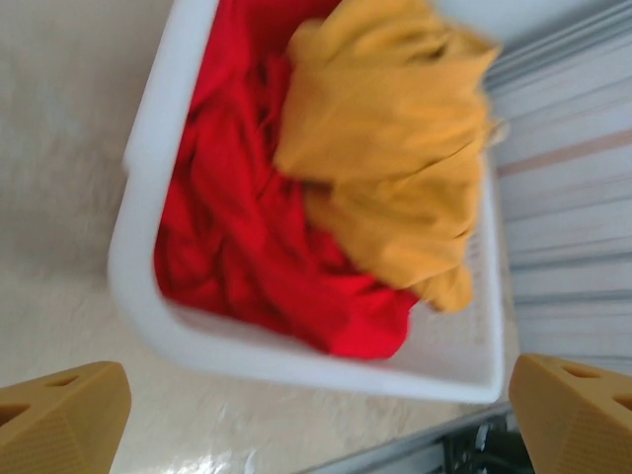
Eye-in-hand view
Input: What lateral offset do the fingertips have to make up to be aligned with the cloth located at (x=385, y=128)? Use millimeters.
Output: From here, 39 mm right.
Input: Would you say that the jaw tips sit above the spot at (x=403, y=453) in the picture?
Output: Yes.
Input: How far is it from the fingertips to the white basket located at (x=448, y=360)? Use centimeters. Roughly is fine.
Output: It's 32 cm.
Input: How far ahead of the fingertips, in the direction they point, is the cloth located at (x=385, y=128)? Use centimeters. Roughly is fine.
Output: That'd be 15 cm.
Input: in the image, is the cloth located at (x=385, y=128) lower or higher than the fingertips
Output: The cloth located at (x=385, y=128) is higher in the image.
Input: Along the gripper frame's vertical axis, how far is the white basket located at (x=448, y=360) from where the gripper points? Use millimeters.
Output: It's 200 mm down.
